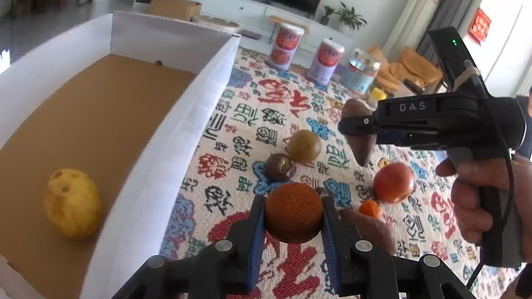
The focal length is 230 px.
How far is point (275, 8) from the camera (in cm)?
246.4
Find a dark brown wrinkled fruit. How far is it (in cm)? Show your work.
Location: (280, 168)
Edges: (265, 167), (295, 167)
Apparent size = 295 - 265 = 30 px
Actual size: about 4.0 cm
Depth = focal length * actual size / apparent size = 230 * 4.0 / 30 = 30.7 cm
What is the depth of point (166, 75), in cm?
37.0
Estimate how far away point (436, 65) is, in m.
2.18
